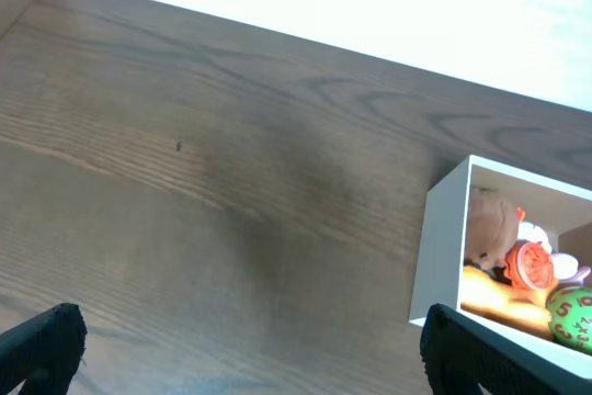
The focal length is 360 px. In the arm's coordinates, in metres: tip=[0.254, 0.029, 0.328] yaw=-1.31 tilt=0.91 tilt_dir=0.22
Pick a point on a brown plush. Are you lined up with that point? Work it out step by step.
Brown plush: at (491, 223)
Going straight down, the gripper lands at: (226, 360)
Gap right in the picture ≈ 0.287 m
Gap up in the picture ≈ 0.138 m
Picture right, in the arm's axes = (cos(yaw), sin(yaw)) = (cos(-1.31), sin(-1.31)) = (0.258, -0.966)
Picture up, in the arm's axes = (-sin(yaw), cos(yaw)) = (0.966, 0.258)
Move = gap right · picture right + gap up · picture up = 0.287 · (0.258, -0.966) + 0.138 · (0.966, 0.258) = (0.207, -0.242) m
Target = tip + move = (0.254, 0.029) + (0.207, -0.242) = (0.461, -0.213) m
Length of the move = √(0.207² + (-0.242)²) = 0.318 m
Lined up (within 0.02 m)? 0.318 ≥ 0.02, so no
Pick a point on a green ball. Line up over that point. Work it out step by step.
Green ball: at (571, 301)
Going straight down, the gripper lands at: (226, 360)
Gap right in the picture ≈ 0.351 m
Gap up in the picture ≈ 0.056 m
Picture right, in the arm's axes = (cos(yaw), sin(yaw)) = (cos(-1.31), sin(-1.31)) = (0.258, -0.966)
Picture up, in the arm's axes = (-sin(yaw), cos(yaw)) = (0.966, 0.258)
Move = gap right · picture right + gap up · picture up = 0.351 · (0.258, -0.966) + 0.056 · (0.966, 0.258) = (0.145, -0.325) m
Target = tip + move = (0.254, 0.029) + (0.145, -0.325) = (0.399, -0.296) m
Length of the move = √(0.145² + (-0.325)²) = 0.356 m
Lined up before moving (within 0.02 m)? 0.356 ≥ 0.02, so no
